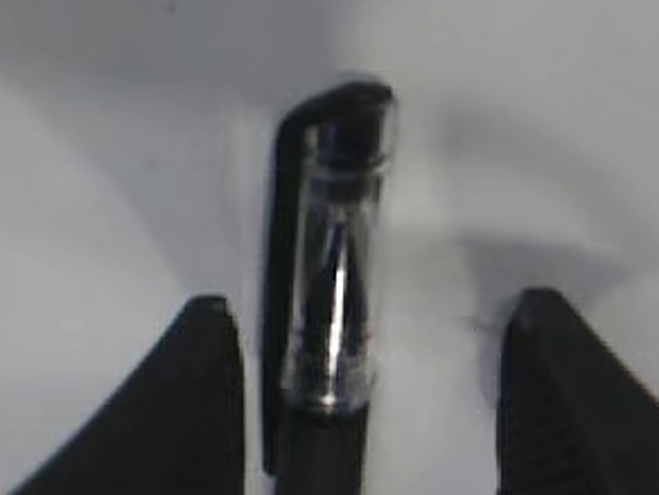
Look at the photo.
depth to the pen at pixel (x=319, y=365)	12.4 cm.
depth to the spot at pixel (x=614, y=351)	12.1 cm.
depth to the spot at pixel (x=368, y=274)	12.1 cm.
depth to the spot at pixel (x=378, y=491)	13.9 cm.
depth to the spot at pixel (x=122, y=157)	13.0 cm.
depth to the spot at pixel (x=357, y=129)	11.2 cm.
